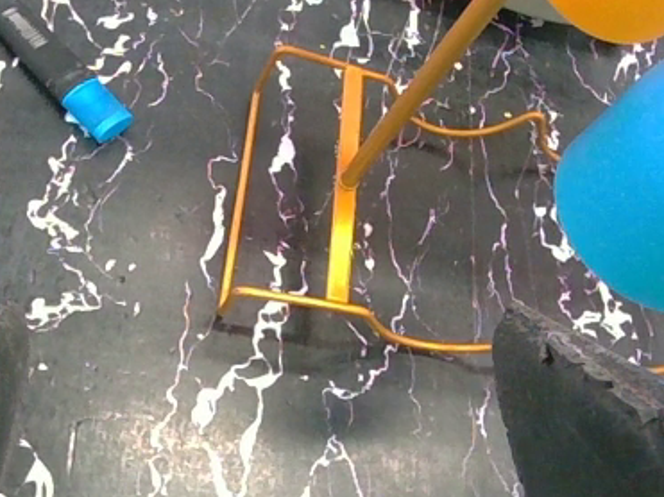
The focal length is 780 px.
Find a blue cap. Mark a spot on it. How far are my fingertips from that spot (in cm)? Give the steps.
Where the fingertips would meet: at (258, 321), depth ≈ 14.9 cm
Blue cap: at (97, 109), depth ≈ 44.1 cm
Forward = object depth - fingertip depth = 44.1 - 14.9 = 29.2 cm
Right of the fingertips ≈ -9.6 cm
Down from the fingertips ≈ -8.6 cm
Straight-line distance = √(forward² + right² + down²) = √(29.2² + (-9.6)² + (-8.6)²) = 31.9 cm
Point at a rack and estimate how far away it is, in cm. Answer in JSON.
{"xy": [333, 303], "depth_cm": 39.1}
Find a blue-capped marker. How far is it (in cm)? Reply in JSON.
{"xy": [45, 56], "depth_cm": 44.8}
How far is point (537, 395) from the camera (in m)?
0.126
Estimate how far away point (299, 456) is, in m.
0.404
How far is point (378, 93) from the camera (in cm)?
51.4
